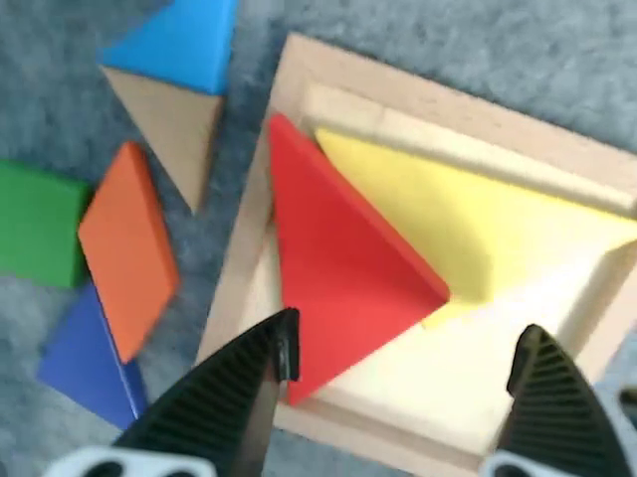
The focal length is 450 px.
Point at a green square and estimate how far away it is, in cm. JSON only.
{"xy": [40, 225], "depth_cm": 14.0}
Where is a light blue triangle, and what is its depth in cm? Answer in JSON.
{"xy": [179, 44], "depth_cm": 12.0}
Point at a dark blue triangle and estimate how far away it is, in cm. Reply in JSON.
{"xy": [86, 364], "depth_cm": 15.5}
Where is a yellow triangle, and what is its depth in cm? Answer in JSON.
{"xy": [478, 219], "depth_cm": 12.6}
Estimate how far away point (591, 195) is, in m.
0.128
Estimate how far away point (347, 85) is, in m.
0.119
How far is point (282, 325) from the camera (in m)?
0.113
